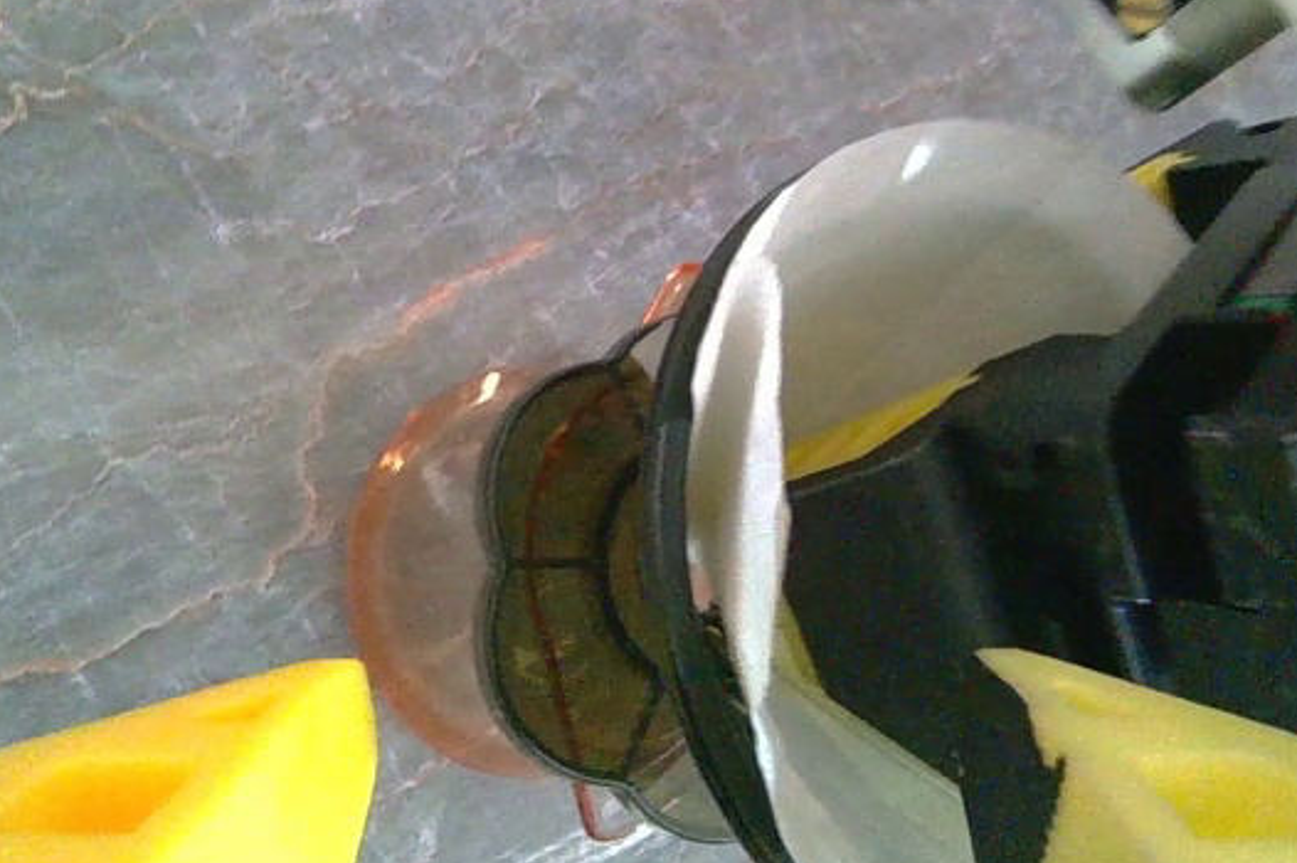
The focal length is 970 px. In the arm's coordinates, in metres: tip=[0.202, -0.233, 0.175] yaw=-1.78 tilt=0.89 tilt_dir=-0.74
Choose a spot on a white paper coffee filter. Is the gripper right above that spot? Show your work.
White paper coffee filter: pixel (935, 242)
Where the gripper would land: (302, 657)
Offset right in the picture ≈ 0.047 m
Offset up in the picture ≈ 0.059 m
Picture right, in the arm's axes = (cos(yaw), sin(yaw)) = (cos(-1.78), sin(-1.78)) = (-0.208, -0.978)
Picture up, in the arm's axes = (-sin(yaw), cos(yaw)) = (0.978, -0.208)
Move = offset right × picture right + offset up × picture up = 0.047 × (-0.208, -0.978) + 0.059 × (0.978, -0.208) = (0.048, -0.058) m
Goal = tip + move = (0.202, -0.233) + (0.048, -0.058) = (0.250, -0.291) m
Length of the move = √(0.048² + (-0.058)²) = 0.075 m
Lined up (within 0.02 m)? 0.075 ≥ 0.02, so no
